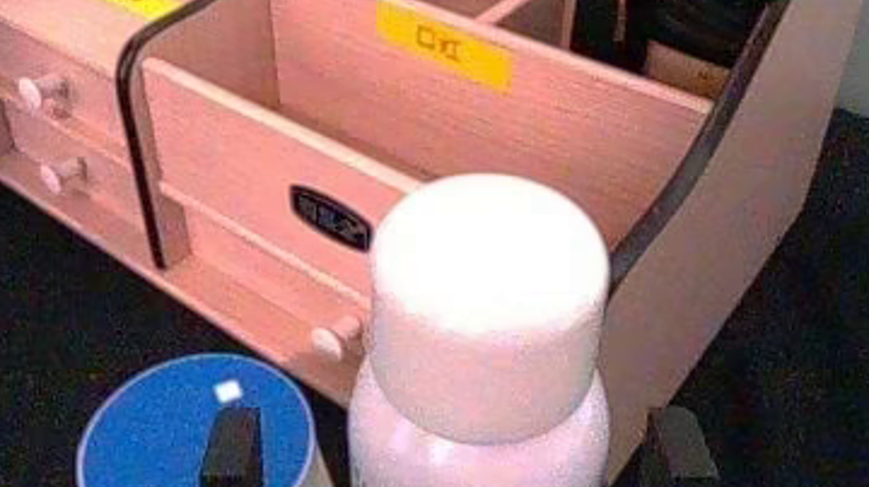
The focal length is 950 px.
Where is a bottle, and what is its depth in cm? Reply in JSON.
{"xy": [476, 401], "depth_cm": 13.3}
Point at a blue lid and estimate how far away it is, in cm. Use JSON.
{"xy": [143, 439], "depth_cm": 21.8}
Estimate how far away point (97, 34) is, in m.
0.319
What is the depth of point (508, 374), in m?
0.130
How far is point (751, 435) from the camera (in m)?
0.284
